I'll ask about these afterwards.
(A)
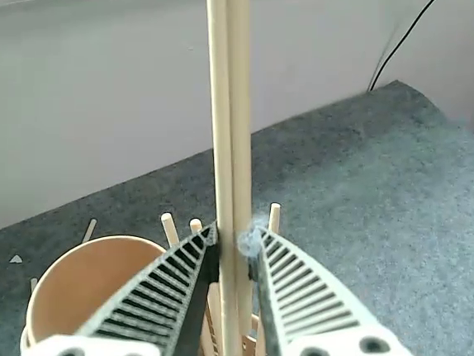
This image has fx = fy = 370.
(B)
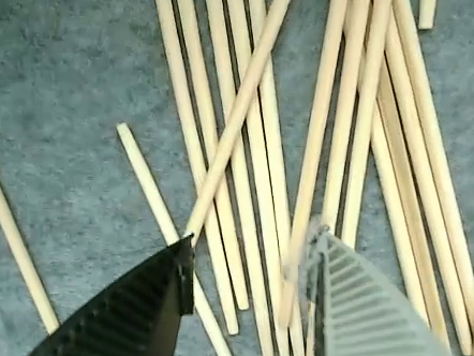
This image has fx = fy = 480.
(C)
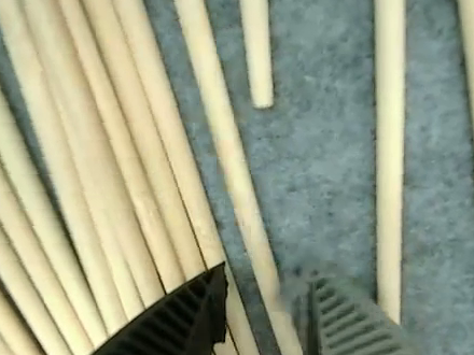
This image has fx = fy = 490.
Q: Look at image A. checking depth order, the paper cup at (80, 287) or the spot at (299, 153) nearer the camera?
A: the paper cup at (80, 287)
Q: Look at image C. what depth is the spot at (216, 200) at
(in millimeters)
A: 113 mm
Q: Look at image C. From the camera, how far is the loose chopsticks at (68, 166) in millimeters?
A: 108 mm
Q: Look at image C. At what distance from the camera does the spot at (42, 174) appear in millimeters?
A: 111 mm
